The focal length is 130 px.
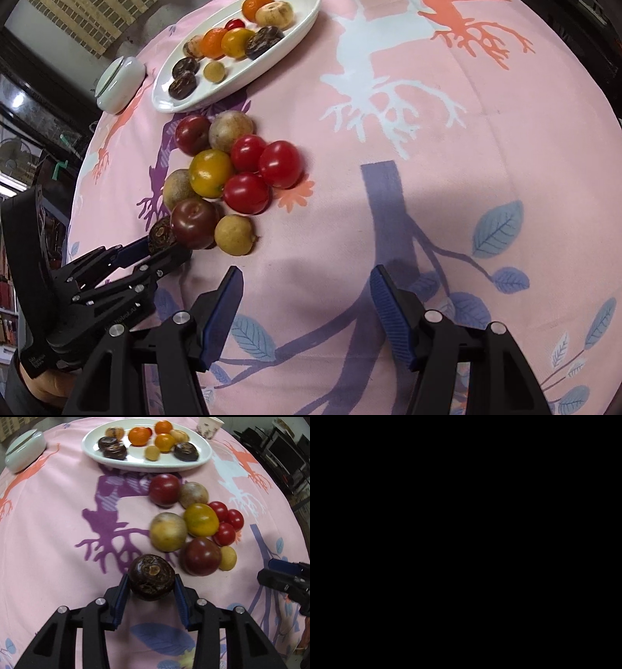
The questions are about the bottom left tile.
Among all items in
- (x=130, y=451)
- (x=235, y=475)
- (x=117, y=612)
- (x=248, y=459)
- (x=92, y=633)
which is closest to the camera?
(x=92, y=633)

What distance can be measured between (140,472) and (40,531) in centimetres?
17.3

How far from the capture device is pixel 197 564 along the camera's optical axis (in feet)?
0.377

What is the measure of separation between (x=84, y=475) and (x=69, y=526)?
0.305 ft

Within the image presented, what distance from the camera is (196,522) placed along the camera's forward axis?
0.132 m

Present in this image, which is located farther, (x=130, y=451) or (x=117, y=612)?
(x=130, y=451)

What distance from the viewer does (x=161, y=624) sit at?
4.57 inches

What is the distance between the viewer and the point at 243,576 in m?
0.148

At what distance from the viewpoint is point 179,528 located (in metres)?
0.126

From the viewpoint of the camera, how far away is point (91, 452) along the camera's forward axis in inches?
5.75

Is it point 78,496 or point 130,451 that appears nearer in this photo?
point 78,496

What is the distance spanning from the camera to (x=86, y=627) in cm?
5.1

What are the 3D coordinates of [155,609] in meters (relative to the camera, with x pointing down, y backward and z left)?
(0.067, -0.121, -0.001)

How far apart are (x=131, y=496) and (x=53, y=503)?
0.121m

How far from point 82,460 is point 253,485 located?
367mm

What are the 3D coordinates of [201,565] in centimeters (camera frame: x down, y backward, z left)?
(2.0, -11.4, -4.2)

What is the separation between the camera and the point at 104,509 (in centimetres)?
15.2

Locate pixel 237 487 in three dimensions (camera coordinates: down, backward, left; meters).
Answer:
(-0.110, -0.210, -0.165)

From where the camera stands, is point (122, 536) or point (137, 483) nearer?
point (122, 536)

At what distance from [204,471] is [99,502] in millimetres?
192

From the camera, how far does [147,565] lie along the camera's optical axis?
111 mm

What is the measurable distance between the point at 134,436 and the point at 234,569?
27.4 centimetres

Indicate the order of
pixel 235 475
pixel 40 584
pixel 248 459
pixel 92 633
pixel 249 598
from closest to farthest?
pixel 92 633 < pixel 40 584 < pixel 249 598 < pixel 235 475 < pixel 248 459
